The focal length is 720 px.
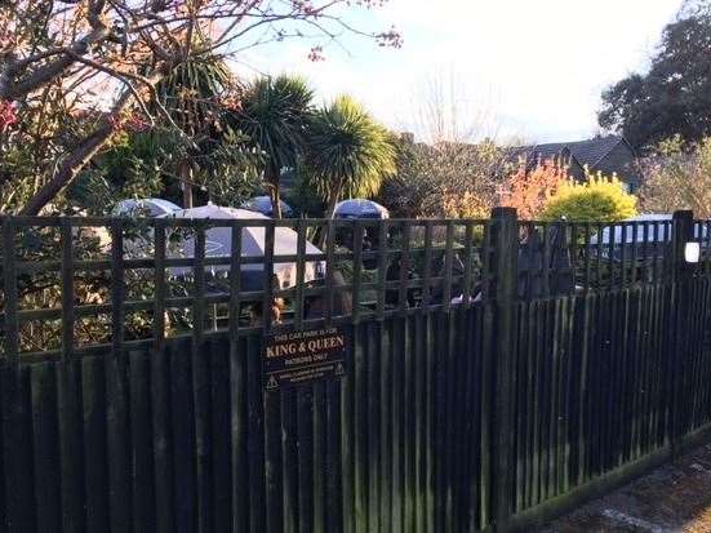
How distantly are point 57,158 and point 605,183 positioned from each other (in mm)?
13930

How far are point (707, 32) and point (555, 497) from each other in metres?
35.9

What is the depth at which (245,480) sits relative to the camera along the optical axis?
3.05 metres

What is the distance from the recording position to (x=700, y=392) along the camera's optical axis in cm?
608

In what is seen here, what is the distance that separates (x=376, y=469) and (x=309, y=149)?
15572 mm

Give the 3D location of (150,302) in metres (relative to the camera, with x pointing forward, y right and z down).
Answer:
(2.73, -0.77, 0.14)

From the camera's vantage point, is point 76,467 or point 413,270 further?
point 413,270

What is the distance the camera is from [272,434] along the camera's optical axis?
313cm

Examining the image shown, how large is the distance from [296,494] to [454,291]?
1501mm

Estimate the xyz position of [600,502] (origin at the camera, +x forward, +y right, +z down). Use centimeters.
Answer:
(498, 171, 164)

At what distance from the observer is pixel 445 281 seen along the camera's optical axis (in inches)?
150

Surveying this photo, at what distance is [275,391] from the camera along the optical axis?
3.13 metres

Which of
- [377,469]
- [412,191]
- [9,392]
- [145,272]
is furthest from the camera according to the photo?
[412,191]

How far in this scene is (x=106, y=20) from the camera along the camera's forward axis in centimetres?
342

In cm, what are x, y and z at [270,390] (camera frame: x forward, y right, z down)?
(310, -37, 53)

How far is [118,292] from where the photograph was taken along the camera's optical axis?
104 inches

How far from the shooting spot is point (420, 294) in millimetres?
3875

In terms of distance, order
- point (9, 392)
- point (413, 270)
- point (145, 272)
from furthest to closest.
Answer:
point (413, 270) → point (145, 272) → point (9, 392)

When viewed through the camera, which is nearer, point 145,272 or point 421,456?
point 145,272

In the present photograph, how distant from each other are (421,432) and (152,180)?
1.91m

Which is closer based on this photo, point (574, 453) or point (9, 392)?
point (9, 392)

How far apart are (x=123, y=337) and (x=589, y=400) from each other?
3.38m

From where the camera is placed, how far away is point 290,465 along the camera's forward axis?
3199 mm
